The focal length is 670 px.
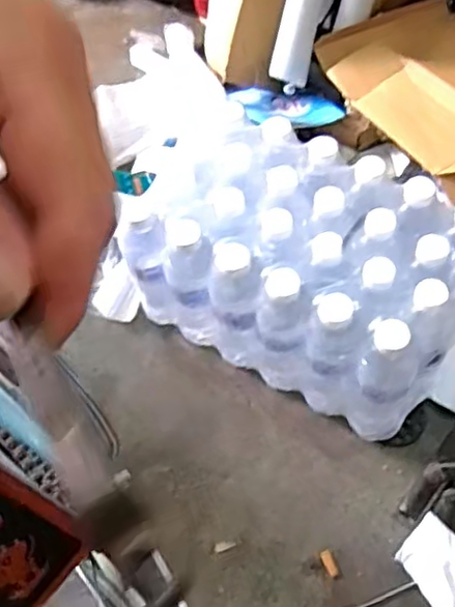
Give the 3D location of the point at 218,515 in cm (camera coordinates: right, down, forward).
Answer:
(-0.9, 24.4, 77.2)

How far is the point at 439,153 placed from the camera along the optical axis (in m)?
0.867

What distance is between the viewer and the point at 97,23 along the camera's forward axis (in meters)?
1.245

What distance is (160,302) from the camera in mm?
894

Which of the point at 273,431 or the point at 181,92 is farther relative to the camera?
the point at 181,92

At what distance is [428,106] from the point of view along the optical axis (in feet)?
3.031

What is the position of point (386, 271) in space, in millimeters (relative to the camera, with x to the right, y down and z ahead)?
(163, -32, 674)

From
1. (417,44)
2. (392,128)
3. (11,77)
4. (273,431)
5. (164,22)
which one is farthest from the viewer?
(164,22)

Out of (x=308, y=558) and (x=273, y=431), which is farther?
(x=273, y=431)

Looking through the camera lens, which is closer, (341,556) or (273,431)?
(341,556)

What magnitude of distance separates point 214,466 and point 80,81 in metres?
0.680

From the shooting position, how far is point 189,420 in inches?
33.20

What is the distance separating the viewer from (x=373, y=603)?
707 mm

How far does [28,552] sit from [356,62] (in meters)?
0.965

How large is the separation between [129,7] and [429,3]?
56.2 centimetres

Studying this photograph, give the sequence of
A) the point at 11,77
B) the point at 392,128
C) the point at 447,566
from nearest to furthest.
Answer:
the point at 11,77, the point at 447,566, the point at 392,128

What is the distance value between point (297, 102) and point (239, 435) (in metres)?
0.543

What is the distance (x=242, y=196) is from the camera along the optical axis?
2.428 ft

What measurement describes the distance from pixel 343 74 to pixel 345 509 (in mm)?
626

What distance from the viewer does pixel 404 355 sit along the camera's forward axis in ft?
2.098

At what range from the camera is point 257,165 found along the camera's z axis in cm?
76.2

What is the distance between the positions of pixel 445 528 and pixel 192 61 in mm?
799

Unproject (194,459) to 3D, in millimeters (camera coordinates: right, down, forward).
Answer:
(-38, 188, 812)
